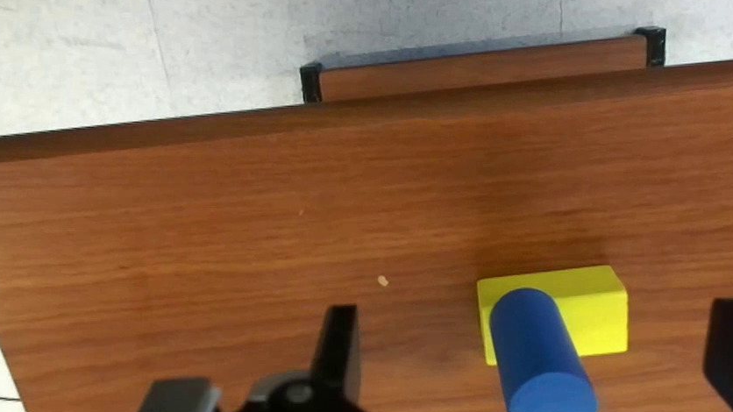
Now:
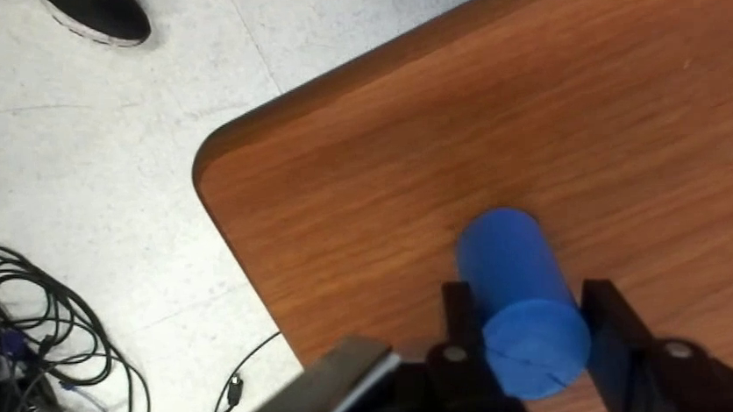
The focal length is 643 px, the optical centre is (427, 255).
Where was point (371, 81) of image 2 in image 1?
[83, 152]
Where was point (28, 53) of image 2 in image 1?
out of view
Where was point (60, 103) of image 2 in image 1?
out of view
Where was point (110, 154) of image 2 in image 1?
out of view
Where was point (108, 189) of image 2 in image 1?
out of view
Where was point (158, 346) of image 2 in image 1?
out of view
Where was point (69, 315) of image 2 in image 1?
out of view
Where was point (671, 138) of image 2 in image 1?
[285, 255]
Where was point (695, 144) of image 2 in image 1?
[300, 264]
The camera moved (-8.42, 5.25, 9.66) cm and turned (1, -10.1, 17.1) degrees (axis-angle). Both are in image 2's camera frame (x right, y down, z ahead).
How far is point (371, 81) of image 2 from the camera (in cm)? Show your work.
Match in image 1: (83, 152)
Lens distortion: small
With the camera's turn undone = (83, 152) rotated by (-1, 10.1, -17.1) degrees = (205, 252)
Shift in y = 252 - 81 = 171 px
Pixels from centre = 252 - 255 = -3 px
Depth = (focal length * move down - pixels from centre * move ahead) / shift = (643 * 5.25 - (-3) * 9.66) / 171 = (3375.75 - (-28.98)) / 171 = 3404.73 / 171 = 19.9 cm
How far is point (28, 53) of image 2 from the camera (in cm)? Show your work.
Match in image 1: out of view, so can't triangulate
Depth by eye ~ 96.8 cm
